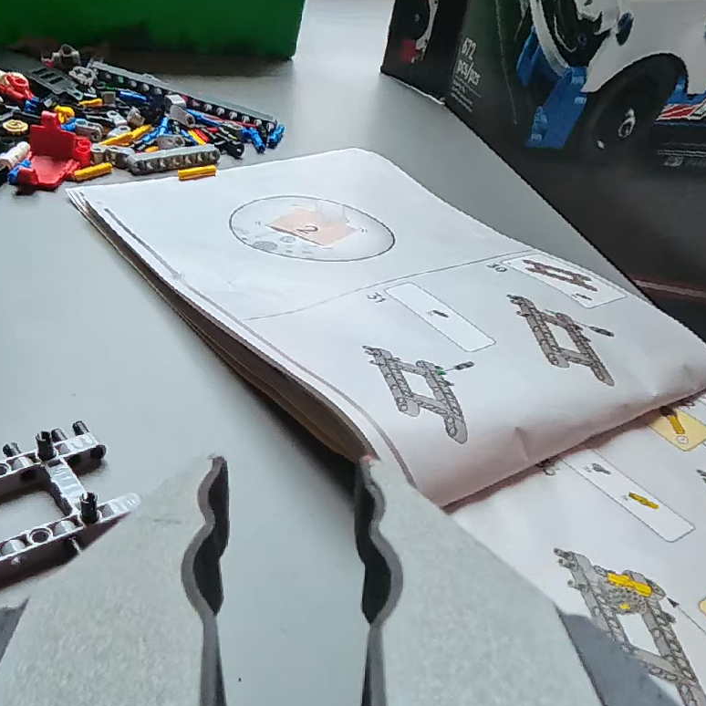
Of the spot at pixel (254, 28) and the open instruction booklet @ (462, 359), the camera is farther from the spot at pixel (254, 28).
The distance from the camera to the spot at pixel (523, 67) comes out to 0.52 metres.
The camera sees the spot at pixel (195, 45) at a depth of 0.61 metres.
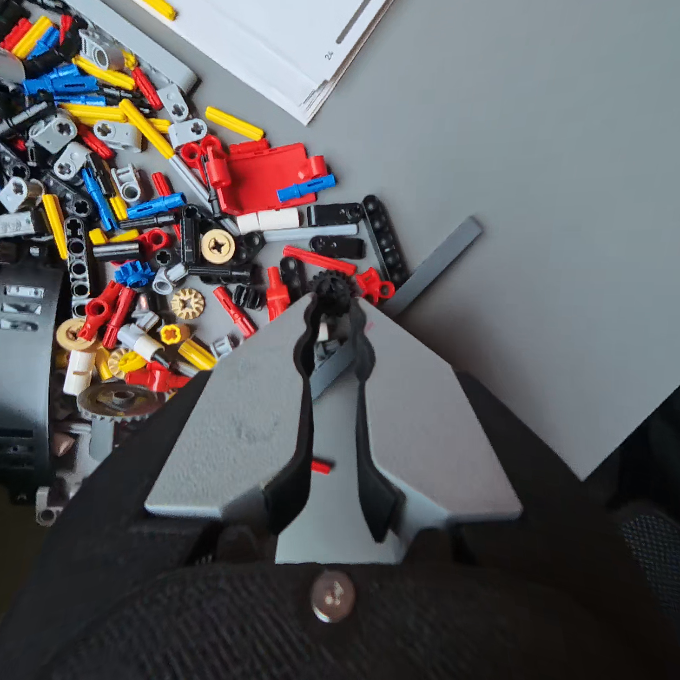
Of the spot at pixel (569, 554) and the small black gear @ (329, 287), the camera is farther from the small black gear @ (329, 287).
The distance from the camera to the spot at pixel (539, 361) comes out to 0.18 metres.
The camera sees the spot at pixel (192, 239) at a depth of 0.14 metres.
